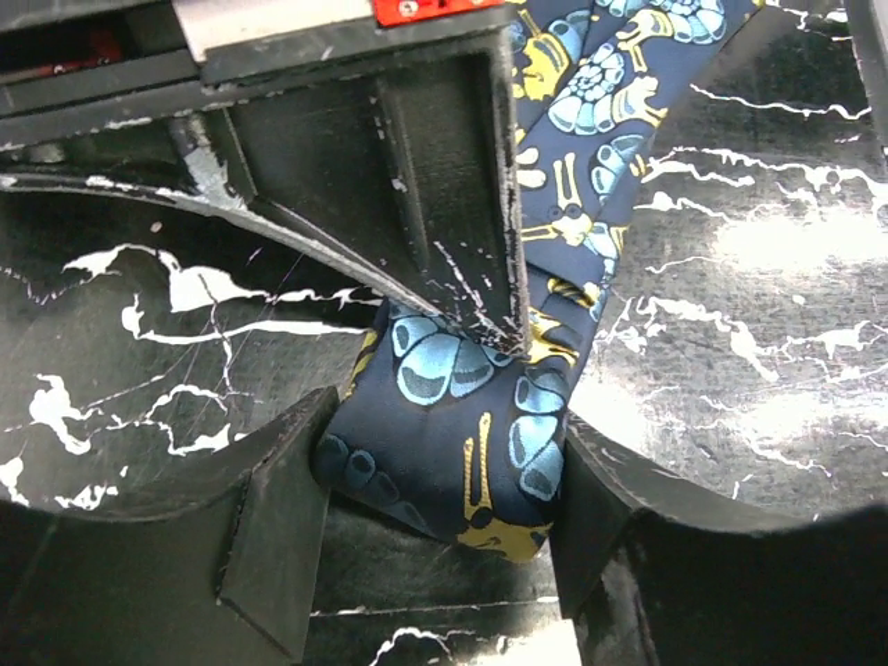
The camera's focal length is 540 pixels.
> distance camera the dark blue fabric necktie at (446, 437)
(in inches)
It's 4.9 inches away.
